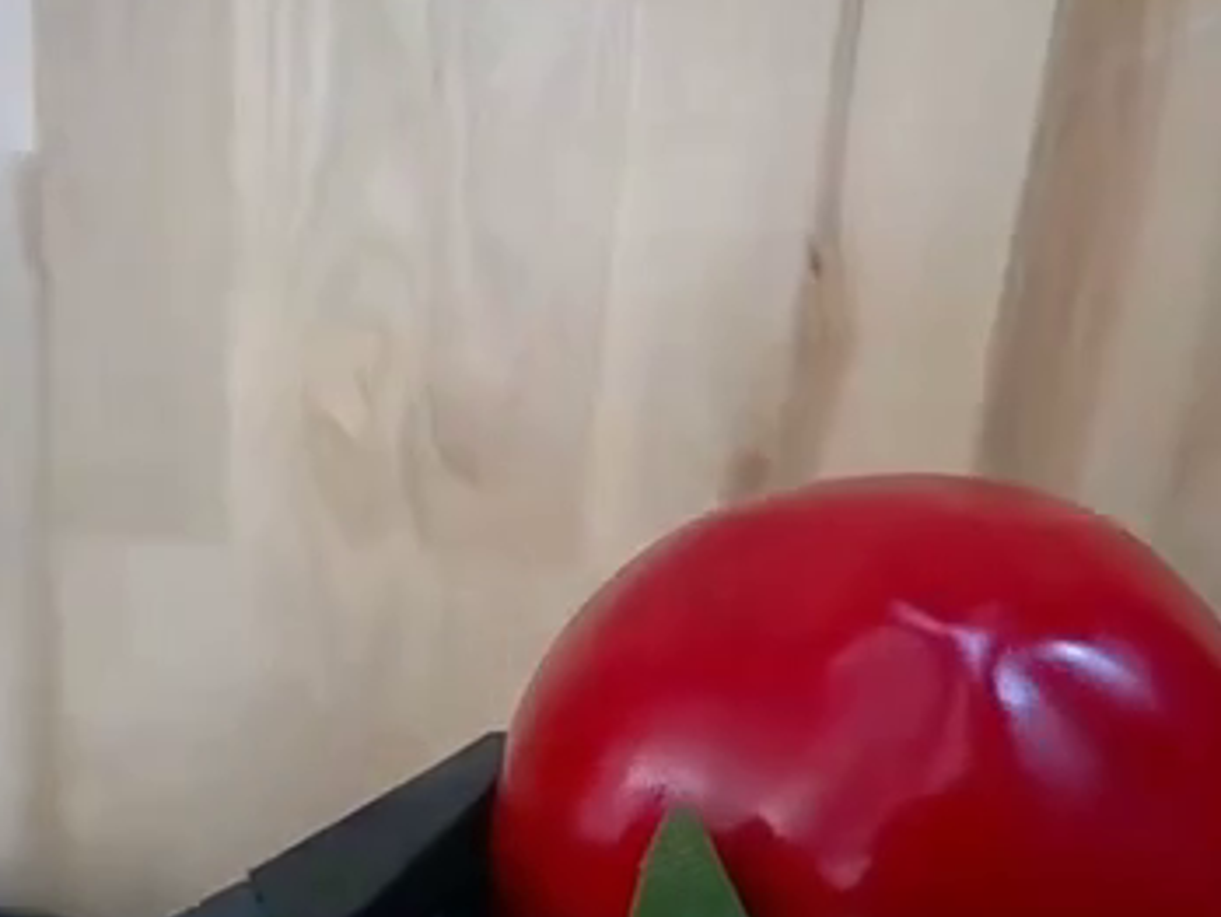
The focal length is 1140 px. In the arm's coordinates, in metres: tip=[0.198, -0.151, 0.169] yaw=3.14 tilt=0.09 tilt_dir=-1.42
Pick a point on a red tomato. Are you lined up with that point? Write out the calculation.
Red tomato: pixel (918, 827)
Spot straight below the gripper: (873, 793)
Error right in the picture ≈ 0.000 m
Error up in the picture ≈ 0.014 m (measured in the arm's xy plane; from this camera angle, the point appears below the landing spot)
Picture right, in the arm's axes = (cos(yaw), sin(yaw)) = (cos(3.14), sin(3.14)) = (-1.000, 0.002)
Picture up, in the arm's axes = (-sin(yaw), cos(yaw)) = (-0.002, -1.000)
Move = error right * picture right + error up * picture up = 0.000 * (-1.000, 0.002) + 0.014 * (-0.002, -1.000) = (0.000, -0.014) m
New position = tip + move = (0.198, -0.151) + (0.000, -0.014) = (0.198, -0.165) m
Distance to move = sqrt(0.000^2 + (-0.014)^2) = 0.014 m
Lined up (within 0.02 m)? 0.014 < 0.02, so yes
